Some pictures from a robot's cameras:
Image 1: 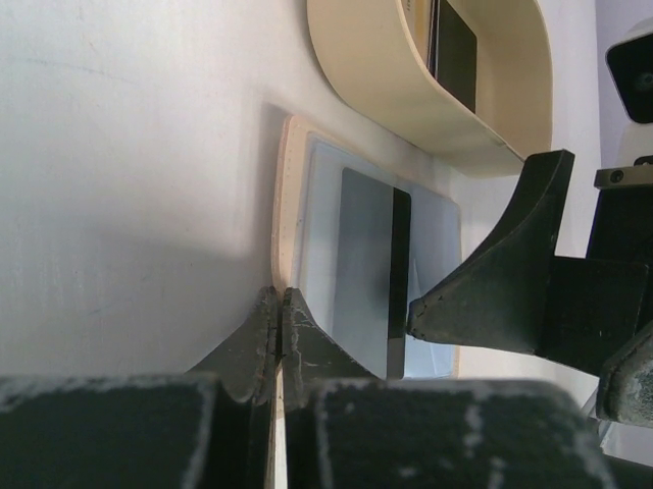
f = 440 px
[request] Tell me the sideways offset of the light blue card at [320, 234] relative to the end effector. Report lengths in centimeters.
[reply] 1.5 cm to the right
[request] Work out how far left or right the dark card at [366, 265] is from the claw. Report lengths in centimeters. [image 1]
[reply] 3.6 cm to the right
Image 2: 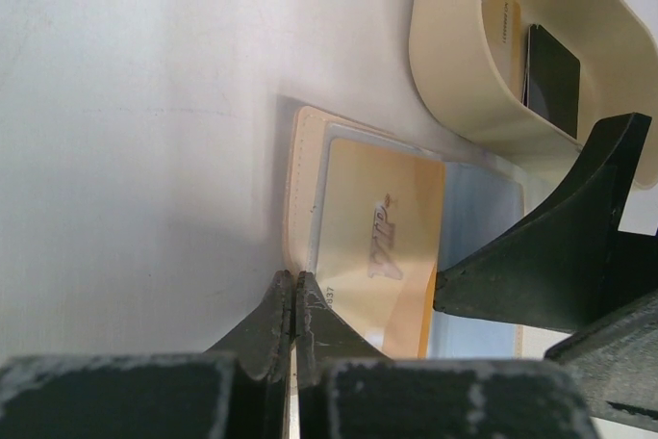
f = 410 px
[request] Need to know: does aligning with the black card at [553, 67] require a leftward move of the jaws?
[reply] no
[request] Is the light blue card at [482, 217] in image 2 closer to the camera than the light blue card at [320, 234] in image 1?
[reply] no
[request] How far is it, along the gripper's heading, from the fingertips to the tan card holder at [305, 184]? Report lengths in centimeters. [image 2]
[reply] 2.9 cm
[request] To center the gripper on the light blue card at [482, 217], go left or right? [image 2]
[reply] right
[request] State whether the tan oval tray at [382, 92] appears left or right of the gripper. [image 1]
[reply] right
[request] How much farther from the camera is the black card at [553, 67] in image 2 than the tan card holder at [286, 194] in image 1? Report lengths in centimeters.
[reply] 10.4 cm
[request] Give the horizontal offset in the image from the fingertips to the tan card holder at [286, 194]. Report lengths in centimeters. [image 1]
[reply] 0.2 cm to the right
